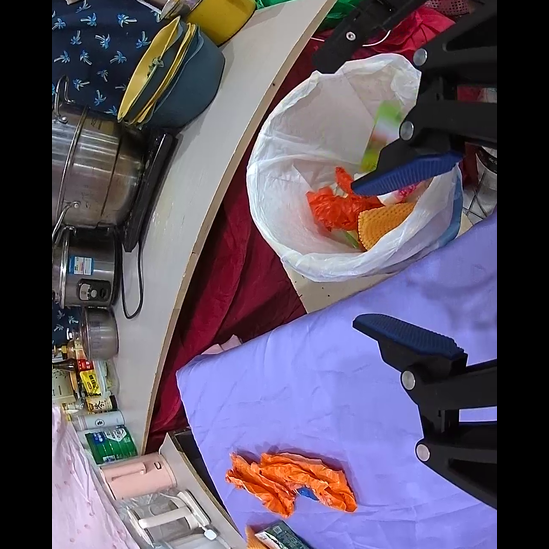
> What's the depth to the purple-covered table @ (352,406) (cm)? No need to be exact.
25
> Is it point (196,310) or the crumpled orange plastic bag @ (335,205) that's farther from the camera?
point (196,310)
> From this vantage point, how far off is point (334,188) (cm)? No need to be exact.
39
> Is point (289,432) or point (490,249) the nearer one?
point (490,249)
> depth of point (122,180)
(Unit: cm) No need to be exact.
45
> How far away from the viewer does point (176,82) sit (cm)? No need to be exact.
32
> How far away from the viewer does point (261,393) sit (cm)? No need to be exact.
34
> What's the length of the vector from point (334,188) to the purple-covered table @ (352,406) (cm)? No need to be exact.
31
